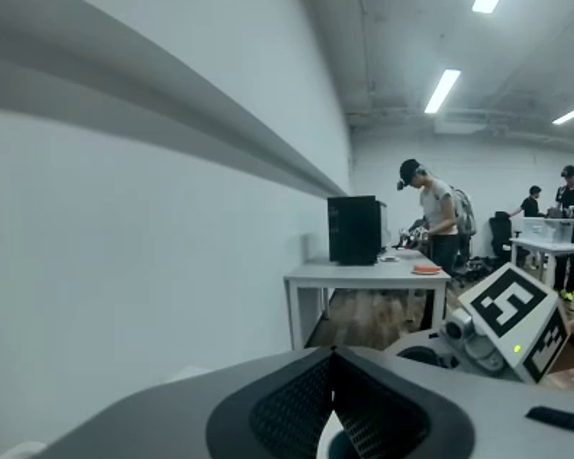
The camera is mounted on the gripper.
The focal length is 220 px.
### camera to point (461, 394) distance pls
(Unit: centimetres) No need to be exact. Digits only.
4

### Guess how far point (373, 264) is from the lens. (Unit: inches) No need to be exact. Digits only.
55

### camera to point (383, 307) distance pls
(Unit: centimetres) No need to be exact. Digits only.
222

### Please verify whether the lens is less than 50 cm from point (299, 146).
No

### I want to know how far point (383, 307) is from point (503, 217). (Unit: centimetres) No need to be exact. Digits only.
292

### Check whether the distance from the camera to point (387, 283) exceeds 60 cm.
Yes

